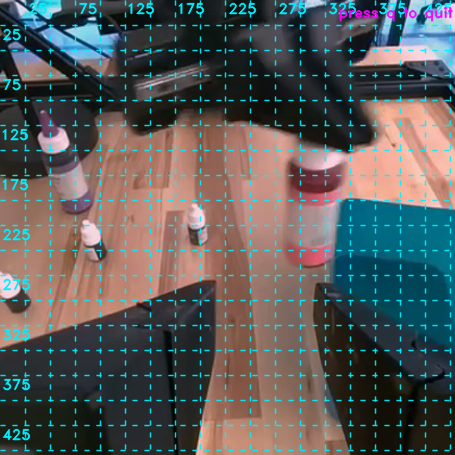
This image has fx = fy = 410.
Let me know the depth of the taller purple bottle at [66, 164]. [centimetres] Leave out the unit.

42.2

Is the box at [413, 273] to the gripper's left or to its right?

right

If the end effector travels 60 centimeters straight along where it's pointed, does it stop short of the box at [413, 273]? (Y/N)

N

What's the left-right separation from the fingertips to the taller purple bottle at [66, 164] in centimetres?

left: 18.1

